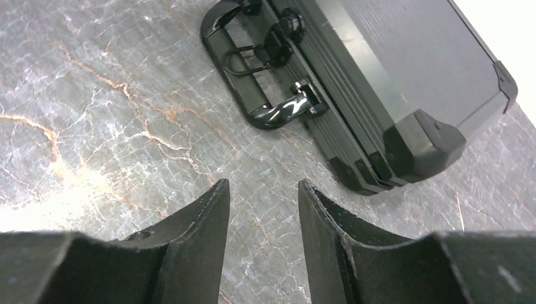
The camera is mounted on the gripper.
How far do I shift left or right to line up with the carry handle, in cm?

Right by 0.4 centimeters

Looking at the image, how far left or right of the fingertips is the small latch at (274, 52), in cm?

Right by 0.9 centimeters

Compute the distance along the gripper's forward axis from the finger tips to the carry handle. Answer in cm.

10.2 centimeters

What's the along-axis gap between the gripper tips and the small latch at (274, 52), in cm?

15.3 centimeters

